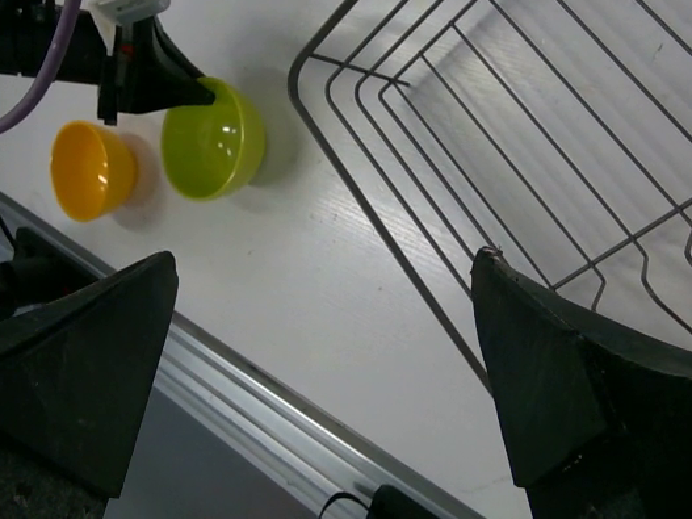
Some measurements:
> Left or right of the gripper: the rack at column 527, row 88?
My answer: right.
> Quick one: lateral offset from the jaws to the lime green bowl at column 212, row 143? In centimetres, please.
12.2 centimetres to the left, roughly.
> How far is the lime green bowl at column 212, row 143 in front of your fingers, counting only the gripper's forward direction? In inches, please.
That'd be 11.2 inches.
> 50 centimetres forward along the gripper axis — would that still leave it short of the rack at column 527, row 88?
No
